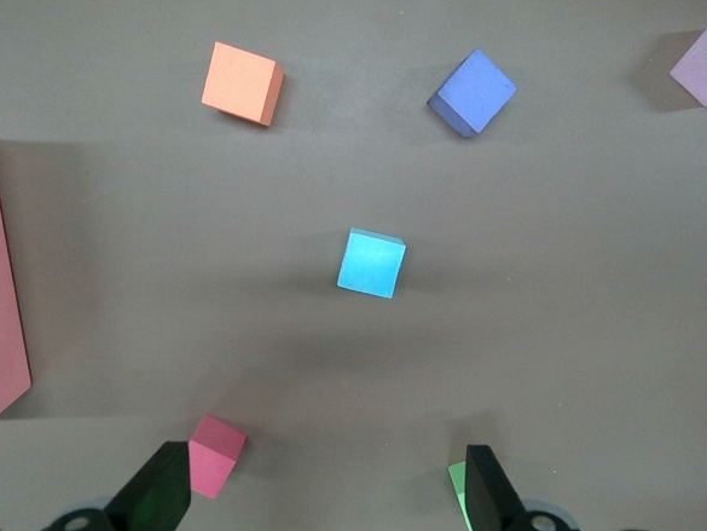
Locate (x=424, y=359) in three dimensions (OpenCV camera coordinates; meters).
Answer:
(0.089, 0.118, 0.584)

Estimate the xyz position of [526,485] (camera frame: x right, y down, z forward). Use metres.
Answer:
(0.234, 0.298, 0.619)

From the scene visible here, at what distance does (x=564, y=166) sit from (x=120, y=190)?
514 millimetres

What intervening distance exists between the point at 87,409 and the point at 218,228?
293 millimetres

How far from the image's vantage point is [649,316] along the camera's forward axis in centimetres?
57.6

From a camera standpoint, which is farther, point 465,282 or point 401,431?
point 401,431

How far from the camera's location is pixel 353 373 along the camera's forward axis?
1.925ft

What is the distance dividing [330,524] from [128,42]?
64.1 centimetres

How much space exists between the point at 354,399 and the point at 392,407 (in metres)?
0.05

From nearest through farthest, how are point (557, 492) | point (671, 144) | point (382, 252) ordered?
point (382, 252)
point (671, 144)
point (557, 492)

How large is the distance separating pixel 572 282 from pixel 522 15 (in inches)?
12.20

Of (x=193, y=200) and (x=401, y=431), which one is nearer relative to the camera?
(x=193, y=200)

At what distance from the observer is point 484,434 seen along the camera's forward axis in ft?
1.98

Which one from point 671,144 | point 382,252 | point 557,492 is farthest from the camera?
point 557,492

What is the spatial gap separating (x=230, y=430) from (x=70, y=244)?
295mm

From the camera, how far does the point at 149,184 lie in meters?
0.54

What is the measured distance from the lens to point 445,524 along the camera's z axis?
62.9 centimetres

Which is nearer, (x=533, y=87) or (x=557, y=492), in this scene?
(x=533, y=87)

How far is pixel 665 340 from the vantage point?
582mm

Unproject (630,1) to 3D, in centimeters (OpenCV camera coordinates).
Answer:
(30.2, -28.7, 51.0)

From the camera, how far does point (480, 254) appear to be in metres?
0.56

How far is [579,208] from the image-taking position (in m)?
0.55

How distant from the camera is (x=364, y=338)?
0.58m
